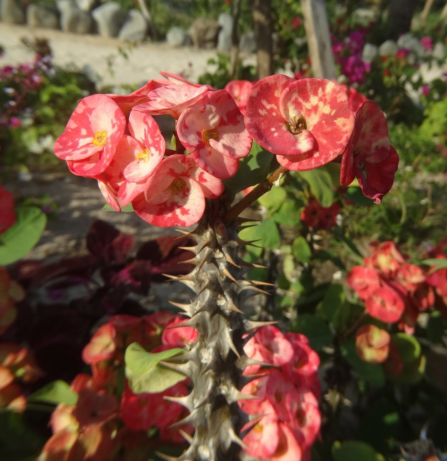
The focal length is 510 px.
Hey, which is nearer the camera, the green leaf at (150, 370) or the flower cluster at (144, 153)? The flower cluster.
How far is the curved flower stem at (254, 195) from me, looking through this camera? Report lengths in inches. 8.3 in.
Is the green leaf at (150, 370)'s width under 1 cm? No.
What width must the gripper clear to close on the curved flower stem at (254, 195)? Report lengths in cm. 0.4 cm.
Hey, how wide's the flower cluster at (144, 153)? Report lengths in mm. 75 mm.
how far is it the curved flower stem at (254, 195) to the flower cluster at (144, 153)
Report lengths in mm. 47 mm.
